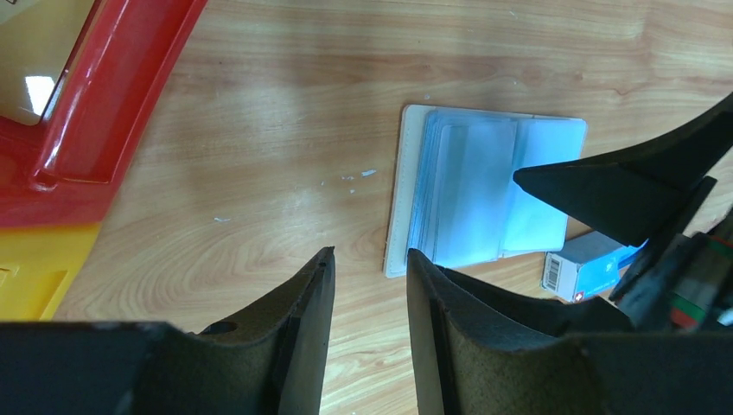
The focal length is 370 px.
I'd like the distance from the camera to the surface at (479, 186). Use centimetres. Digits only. 23.3
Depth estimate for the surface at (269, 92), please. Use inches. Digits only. 6.6
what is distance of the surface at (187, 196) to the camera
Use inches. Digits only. 6.5
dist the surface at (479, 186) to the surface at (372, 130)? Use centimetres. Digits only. 8.0
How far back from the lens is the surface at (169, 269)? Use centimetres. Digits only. 17.1
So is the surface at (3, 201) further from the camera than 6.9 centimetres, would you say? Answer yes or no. Yes.
